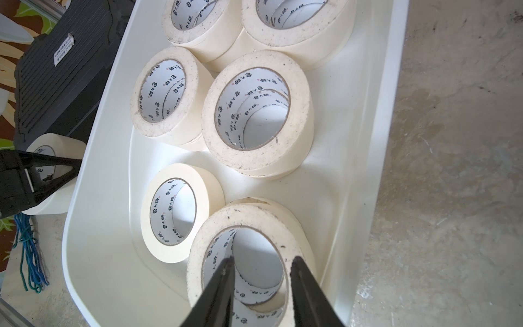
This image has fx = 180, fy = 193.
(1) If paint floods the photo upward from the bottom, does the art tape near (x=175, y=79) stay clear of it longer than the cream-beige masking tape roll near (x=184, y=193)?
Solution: yes
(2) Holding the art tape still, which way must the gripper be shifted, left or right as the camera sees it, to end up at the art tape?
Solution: left
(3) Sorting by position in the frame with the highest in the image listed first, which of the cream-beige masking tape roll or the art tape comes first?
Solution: the art tape
